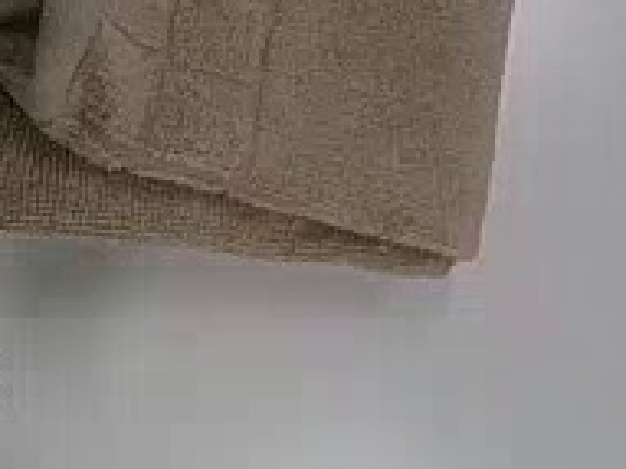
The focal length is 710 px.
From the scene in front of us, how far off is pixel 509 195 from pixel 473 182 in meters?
0.066

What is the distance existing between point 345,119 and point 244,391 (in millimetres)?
100

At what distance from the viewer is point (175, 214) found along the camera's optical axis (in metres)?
0.204

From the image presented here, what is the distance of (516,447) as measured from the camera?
0.308 metres

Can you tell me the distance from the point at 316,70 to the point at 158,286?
8.7cm

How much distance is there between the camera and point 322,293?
26.2 cm

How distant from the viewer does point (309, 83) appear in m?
0.218

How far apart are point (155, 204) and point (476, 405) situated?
166 millimetres

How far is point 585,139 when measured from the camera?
0.322 metres

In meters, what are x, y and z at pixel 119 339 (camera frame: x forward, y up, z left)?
(0.228, -0.033, 0.062)

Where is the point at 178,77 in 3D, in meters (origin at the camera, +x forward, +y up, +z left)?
(0.195, 0.044, 0.038)

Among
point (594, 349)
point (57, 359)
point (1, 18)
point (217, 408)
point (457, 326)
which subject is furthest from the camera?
point (594, 349)

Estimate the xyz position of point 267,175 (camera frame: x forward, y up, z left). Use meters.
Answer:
(0.206, 0.017, 0.014)

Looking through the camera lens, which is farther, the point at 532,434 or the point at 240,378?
the point at 532,434

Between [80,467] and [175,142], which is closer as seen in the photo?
[175,142]

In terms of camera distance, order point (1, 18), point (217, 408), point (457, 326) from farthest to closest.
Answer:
point (457, 326) > point (217, 408) > point (1, 18)

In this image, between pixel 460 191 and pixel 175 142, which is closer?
pixel 175 142

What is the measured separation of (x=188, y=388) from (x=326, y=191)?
0.082 m

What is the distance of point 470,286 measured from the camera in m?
0.295

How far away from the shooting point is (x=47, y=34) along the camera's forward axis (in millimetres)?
171

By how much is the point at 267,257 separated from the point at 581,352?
17.3 centimetres

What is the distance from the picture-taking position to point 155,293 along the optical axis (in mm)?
233

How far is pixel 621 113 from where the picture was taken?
33.3 cm
